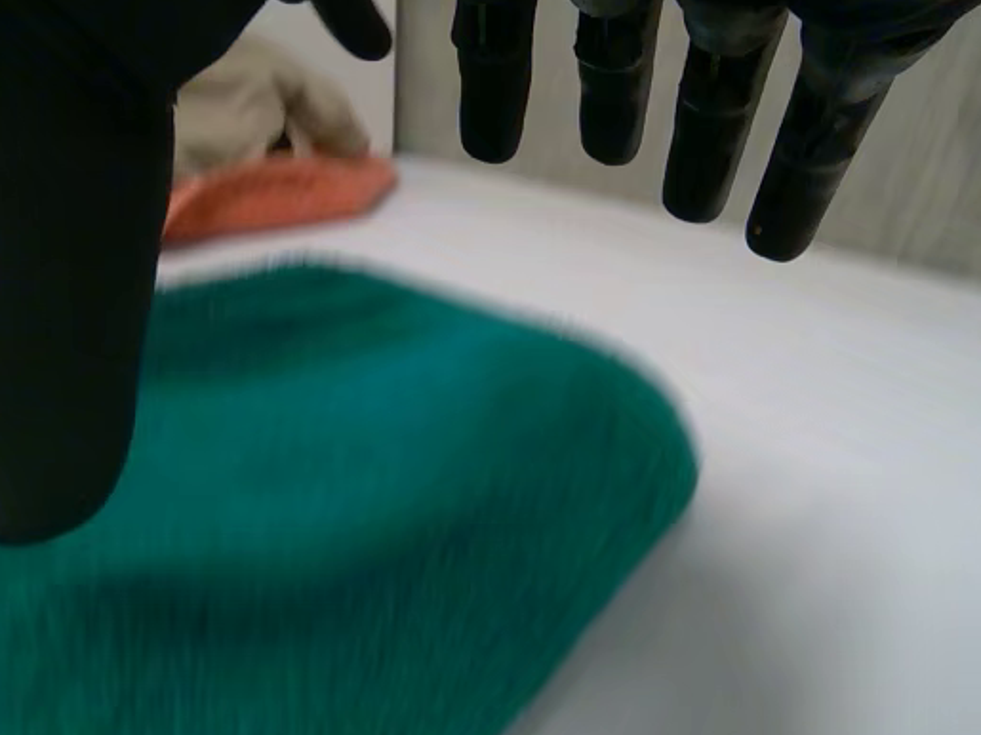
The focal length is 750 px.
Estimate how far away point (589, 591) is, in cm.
19.6
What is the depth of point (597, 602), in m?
0.20
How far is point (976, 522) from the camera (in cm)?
24.5
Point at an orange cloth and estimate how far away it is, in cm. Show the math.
Location: (269, 195)
Endpoints: (272, 156), (283, 228)
Apparent span = sqrt((283 - 272)^2 + (228 - 156)^2) = 73 px
Physical span: about 4.8 cm
Depth = focal length * physical span / apparent span = 750 * 4.8 / 73 = 49.3 cm
